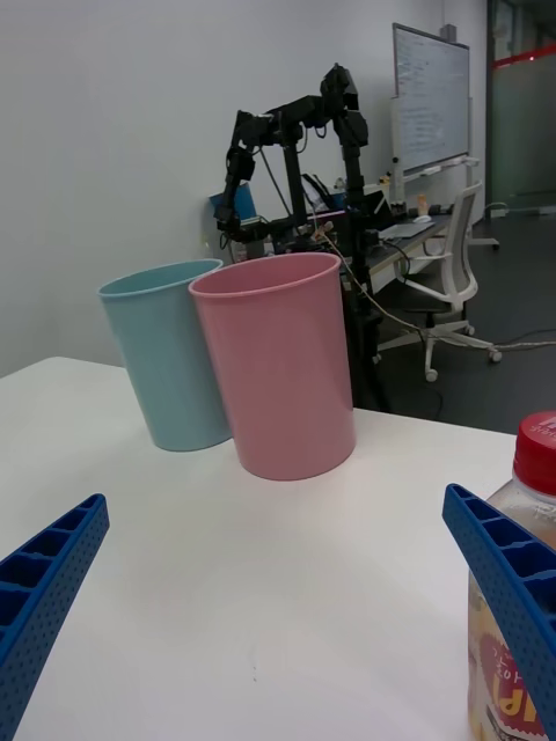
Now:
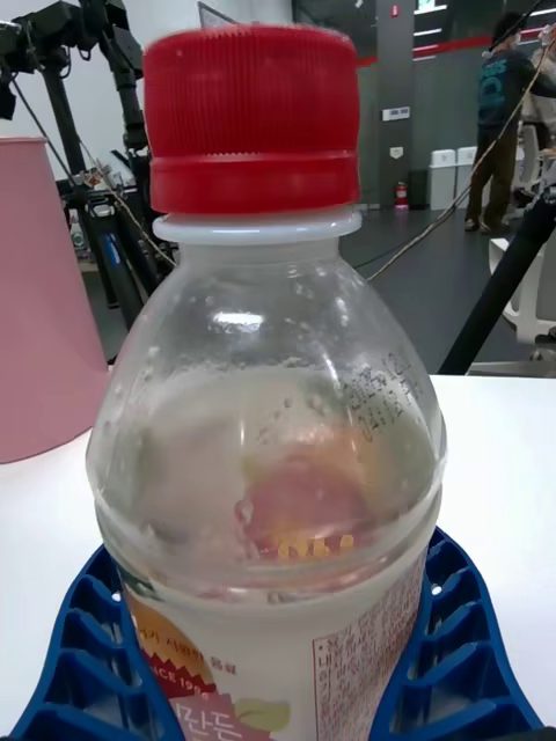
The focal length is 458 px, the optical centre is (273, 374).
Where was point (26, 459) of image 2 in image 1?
[301, 479]
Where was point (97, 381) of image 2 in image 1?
[350, 427]
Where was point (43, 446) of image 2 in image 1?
[313, 472]
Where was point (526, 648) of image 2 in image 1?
out of view
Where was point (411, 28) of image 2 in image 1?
out of view
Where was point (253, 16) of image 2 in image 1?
[444, 19]
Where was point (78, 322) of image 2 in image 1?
[345, 386]
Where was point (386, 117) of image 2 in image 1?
out of view
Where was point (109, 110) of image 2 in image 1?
hidden
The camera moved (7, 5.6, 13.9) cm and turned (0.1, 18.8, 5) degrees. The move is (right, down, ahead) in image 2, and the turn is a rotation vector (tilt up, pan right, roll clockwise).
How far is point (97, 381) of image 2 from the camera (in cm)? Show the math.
Same point in image 1: (350, 427)
Lens distortion: small
Corrected for the turn = (350, 427) rotated by (-0.1, -18.8, -5) degrees = (203, 427)
Parallax in x = 203 - 97 = 106 px
Pixels from centre = 203 - 273 = -70 px
Depth = (focal length * move right - pixels from centre * move ahead) / parallax = (458 * 7 - (-70) * 13.9) / 106 = (3206 - (-973)) / 106 = 4179 / 106 = 39.4 cm
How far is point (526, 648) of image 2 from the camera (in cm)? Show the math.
Same point in image 1: out of view, so can't triangulate
Depth ≈ 18.5 cm
